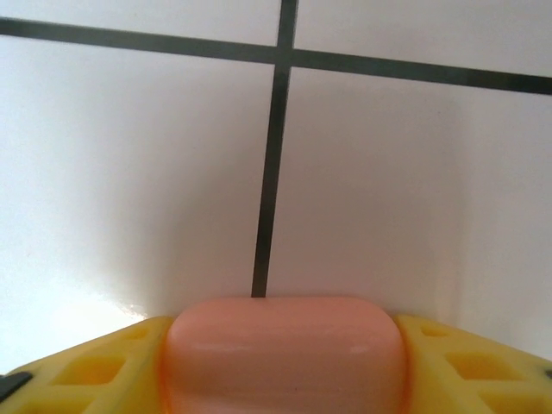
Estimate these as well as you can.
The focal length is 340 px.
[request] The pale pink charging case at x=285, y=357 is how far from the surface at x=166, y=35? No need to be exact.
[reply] 8 centimetres
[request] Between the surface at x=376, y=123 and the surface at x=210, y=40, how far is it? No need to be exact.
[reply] 4 centimetres
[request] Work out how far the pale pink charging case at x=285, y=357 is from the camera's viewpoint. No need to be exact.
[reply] 7 centimetres
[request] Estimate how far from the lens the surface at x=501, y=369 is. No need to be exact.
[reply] 6 centimetres
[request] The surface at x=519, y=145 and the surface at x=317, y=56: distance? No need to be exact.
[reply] 5 centimetres
